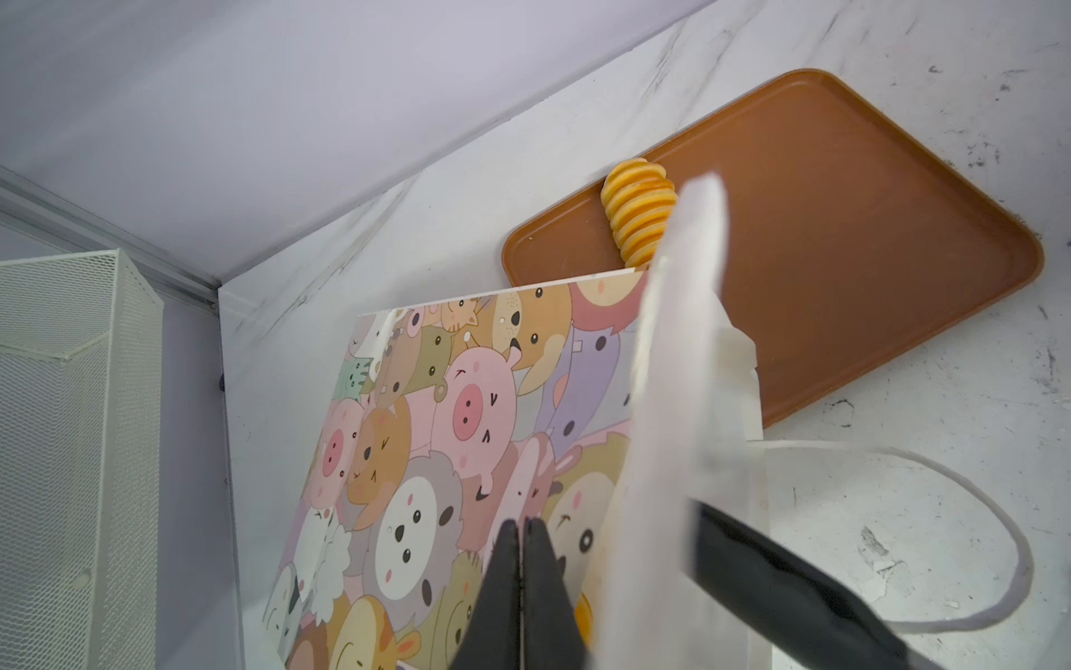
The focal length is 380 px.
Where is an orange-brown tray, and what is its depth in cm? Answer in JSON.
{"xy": [872, 249], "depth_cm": 32.6}
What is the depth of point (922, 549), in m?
0.258
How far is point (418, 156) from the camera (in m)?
0.501
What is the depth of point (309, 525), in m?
0.242
